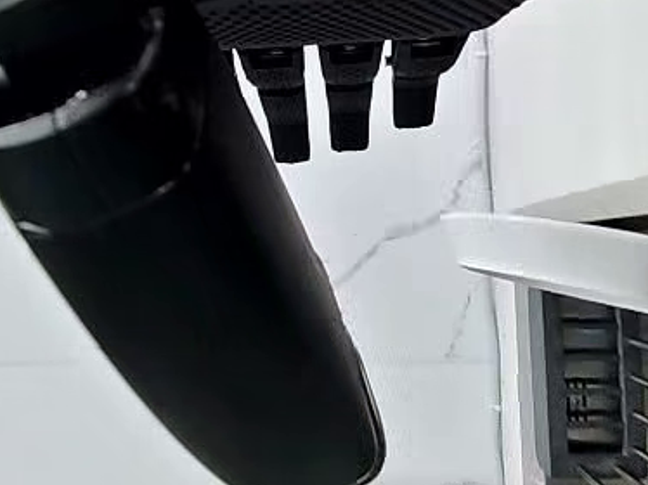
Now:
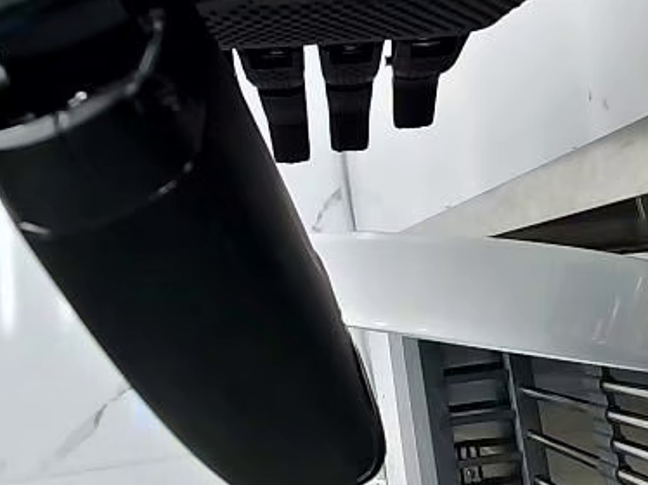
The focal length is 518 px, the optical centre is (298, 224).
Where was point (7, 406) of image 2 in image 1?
hidden
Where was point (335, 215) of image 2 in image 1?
[475, 185]
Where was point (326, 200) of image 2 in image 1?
[468, 171]
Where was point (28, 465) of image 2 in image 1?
hidden
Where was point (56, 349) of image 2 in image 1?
hidden
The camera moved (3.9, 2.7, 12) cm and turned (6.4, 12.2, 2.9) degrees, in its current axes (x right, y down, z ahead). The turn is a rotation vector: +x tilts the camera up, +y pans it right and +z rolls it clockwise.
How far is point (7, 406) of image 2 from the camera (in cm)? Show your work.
In image 1: hidden, so can't triangulate
Depth ≈ 49.4 cm
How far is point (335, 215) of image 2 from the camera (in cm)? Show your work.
In image 1: (475, 185)
Lens distortion: small
With the camera's turn undone = (475, 185) rotated by (-6.4, -12.2, -2.9) degrees = (358, 238)
Parallax in x = 358 - 335 = 23 px
Pixels from centre = 358 - 298 = 60 px
Depth = (focal length · move right - pixels from centre · move ahead) / parallax = (518 · 3.9 - 60 · 12) / 23 = (2020.2 - 720) / 23 = 1300.2 / 23 = 56.5 cm
